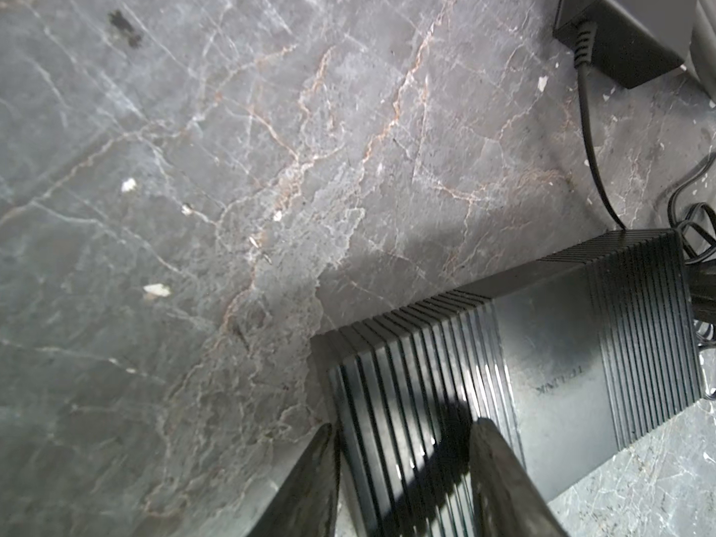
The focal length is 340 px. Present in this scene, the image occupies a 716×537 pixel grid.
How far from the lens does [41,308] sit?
0.314 feet

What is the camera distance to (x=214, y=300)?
0.104 metres

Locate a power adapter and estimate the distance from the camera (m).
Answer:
(621, 33), 0.114 m

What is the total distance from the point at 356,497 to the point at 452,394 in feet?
0.108

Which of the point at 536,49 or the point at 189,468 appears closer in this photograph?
the point at 189,468

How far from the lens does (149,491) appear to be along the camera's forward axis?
0.103 meters

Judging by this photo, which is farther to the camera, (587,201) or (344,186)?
(587,201)

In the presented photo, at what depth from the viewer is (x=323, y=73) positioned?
10.8 centimetres

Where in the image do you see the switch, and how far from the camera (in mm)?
(553, 363), 99 mm

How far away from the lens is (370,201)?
113 millimetres

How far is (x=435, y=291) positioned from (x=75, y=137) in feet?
0.357

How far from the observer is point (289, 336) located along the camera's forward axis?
0.358 feet

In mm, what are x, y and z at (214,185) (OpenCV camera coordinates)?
(-40, -22, 103)

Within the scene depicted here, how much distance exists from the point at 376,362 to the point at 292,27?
0.097 metres

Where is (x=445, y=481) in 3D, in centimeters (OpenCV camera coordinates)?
(2.4, 5.3, 9.0)

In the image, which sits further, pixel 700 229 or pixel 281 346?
pixel 700 229

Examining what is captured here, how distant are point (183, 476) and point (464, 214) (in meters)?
0.114

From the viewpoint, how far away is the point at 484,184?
0.404ft

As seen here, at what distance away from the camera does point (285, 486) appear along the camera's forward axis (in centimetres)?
7.5
